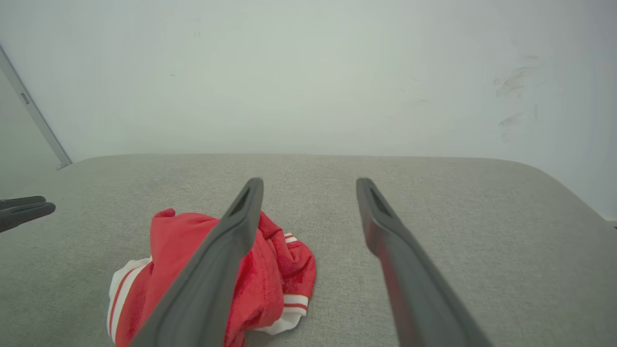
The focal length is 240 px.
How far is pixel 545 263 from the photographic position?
243mm

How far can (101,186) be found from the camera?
44.4cm

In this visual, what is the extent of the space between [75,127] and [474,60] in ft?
3.99

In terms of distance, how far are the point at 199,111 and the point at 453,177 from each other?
651 millimetres

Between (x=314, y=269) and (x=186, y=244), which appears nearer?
(x=186, y=244)

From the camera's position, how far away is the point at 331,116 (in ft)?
2.02

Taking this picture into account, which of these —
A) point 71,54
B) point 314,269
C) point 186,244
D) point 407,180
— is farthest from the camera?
point 71,54

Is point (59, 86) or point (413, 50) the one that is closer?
point (413, 50)

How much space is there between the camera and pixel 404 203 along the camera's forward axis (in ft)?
1.10

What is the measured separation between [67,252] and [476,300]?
1.617ft

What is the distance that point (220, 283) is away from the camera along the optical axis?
0.07 m

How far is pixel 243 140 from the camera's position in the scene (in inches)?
27.44

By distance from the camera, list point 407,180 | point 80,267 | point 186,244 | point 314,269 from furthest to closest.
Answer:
point 407,180 > point 80,267 > point 314,269 > point 186,244

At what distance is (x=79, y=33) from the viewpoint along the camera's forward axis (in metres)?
0.61

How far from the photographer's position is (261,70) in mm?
586

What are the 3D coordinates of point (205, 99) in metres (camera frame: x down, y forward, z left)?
(-0.200, 0.652, 0.281)

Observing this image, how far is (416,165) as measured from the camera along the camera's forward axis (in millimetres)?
436

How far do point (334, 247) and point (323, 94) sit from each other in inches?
16.59

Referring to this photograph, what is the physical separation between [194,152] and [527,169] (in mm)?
838

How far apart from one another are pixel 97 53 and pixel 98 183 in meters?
0.44

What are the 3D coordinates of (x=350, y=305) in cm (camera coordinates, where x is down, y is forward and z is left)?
(12.9, 22.3, -4.2)

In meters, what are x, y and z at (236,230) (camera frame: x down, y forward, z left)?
(0.020, 0.079, 0.024)
